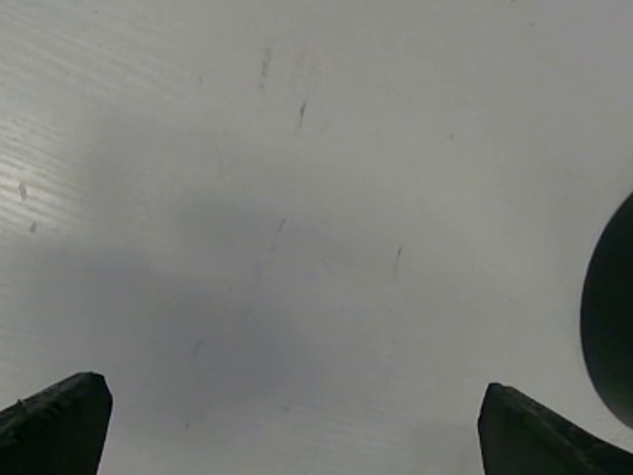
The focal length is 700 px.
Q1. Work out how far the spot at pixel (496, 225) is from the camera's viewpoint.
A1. 14.6 inches.

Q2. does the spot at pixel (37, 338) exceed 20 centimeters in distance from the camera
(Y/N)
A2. Y.

